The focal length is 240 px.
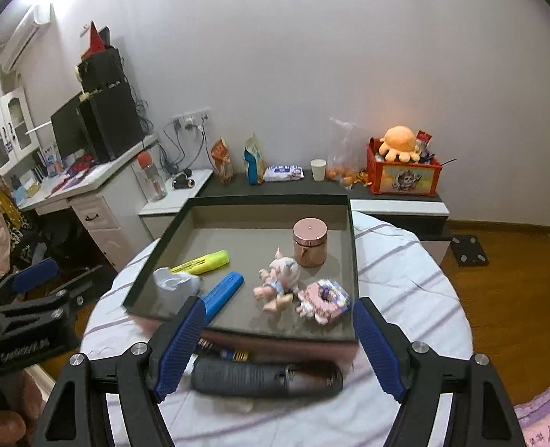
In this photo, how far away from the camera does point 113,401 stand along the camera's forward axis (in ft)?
0.61

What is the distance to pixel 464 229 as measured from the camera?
124.2 centimetres

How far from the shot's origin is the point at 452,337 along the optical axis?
0.667 feet

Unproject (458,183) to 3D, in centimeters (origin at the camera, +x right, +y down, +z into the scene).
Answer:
(106.0, -25.5, 107.5)

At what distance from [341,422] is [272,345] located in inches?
4.33

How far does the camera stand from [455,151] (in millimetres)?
968

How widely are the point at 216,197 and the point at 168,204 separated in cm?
80.7

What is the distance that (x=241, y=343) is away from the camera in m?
0.22

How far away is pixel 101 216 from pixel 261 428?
1119mm

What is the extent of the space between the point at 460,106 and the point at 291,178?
99.0 centimetres

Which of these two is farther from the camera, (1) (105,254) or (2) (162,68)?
(1) (105,254)

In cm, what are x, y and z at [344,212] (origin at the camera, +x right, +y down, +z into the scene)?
(11.0, -1.9, 37.0)

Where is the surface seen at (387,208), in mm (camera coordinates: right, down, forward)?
(460, -65, 904)

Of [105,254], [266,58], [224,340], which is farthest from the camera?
[105,254]

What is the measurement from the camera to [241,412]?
186 mm

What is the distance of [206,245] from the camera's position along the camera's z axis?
391 millimetres

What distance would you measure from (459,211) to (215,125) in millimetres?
1536

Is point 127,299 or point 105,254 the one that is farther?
point 105,254

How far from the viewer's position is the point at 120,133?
0.96 metres

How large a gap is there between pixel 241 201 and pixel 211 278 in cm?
13.8

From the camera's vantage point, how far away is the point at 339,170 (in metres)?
1.08

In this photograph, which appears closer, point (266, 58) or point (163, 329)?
point (163, 329)

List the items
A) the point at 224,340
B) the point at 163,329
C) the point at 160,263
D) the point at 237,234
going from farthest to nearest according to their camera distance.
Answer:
the point at 237,234 > the point at 160,263 > the point at 224,340 > the point at 163,329
